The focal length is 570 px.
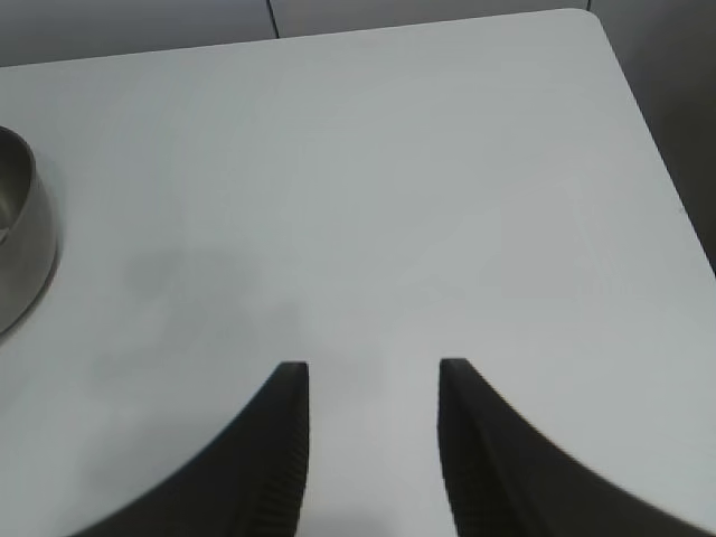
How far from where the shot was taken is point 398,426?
0.311 metres

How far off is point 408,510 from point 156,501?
0.779 feet

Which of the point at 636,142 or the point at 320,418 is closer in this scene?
the point at 320,418

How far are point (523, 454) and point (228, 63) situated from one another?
1.770 ft

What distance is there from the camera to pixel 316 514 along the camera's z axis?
28.5 cm

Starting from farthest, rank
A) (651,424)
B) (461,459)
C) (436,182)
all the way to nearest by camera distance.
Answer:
(436,182)
(651,424)
(461,459)

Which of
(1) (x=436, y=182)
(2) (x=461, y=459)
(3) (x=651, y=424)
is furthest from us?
(1) (x=436, y=182)

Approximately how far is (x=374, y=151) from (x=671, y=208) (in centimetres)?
21.7

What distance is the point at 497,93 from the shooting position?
492 millimetres

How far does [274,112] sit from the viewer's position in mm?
497

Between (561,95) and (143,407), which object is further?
(561,95)

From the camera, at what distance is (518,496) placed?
71 mm

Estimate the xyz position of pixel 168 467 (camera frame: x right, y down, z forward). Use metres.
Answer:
(-0.102, 0.111, 0.305)

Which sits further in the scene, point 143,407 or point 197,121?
point 197,121

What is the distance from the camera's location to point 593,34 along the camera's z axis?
54.3 centimetres

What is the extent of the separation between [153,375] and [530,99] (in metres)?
0.363

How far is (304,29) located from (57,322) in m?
0.395

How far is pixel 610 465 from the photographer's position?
291mm

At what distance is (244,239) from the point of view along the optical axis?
0.405 meters

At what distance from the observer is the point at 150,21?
1.943 feet

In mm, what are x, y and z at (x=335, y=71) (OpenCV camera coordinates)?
(-25, -172, 533)

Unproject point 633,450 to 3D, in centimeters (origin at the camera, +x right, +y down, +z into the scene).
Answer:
(13.8, 9.9, 29.5)

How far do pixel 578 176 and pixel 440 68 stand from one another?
175mm
